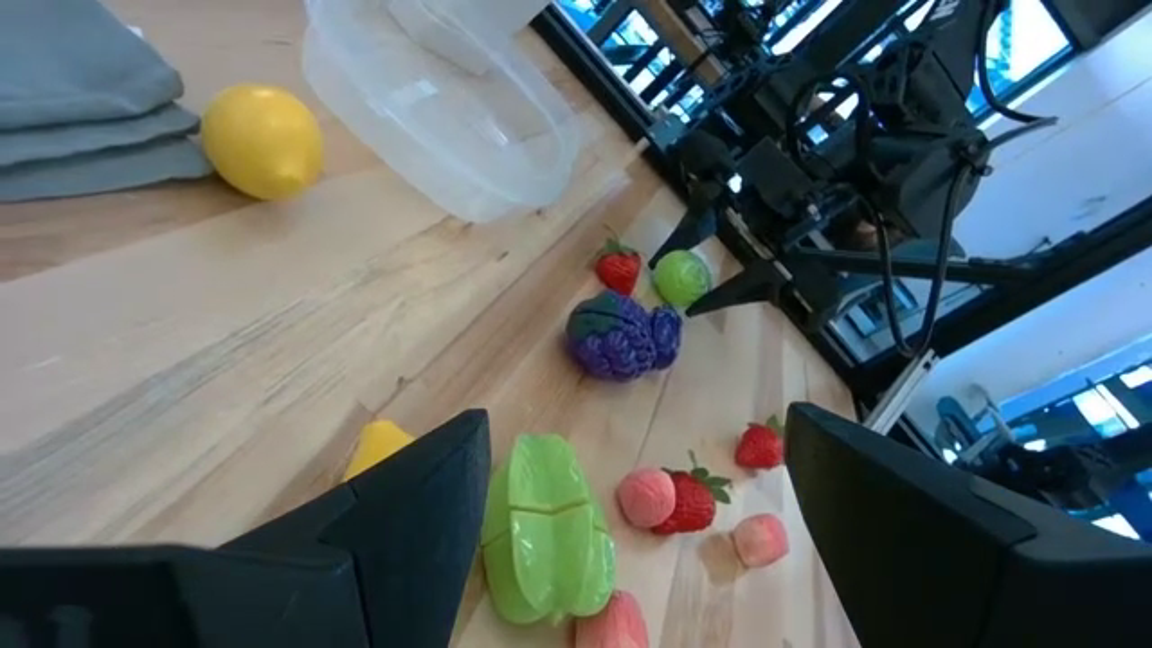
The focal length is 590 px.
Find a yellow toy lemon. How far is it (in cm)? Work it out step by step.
Pixel: (261, 137)
Endpoints: (261, 85), (261, 198)
Size in pixels = 198 − 85 = 113 px
Real size ≈ 4.4 cm
Distance from the camera = focal length × real size ÷ size in pixels = 590 × 4.4 ÷ 113 = 23.0 cm
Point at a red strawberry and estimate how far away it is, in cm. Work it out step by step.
Pixel: (702, 492)
Endpoints: (665, 533), (708, 475)
Size in pixels = √((708 − 665)² + (533 − 475)²) = 72 px
Real size ≈ 3.9 cm
Distance from the camera = focal length × real size ÷ size in pixels = 590 × 3.9 ÷ 72 = 32.0 cm
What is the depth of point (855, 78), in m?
0.477
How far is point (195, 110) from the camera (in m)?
0.250
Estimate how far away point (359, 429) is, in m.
0.221
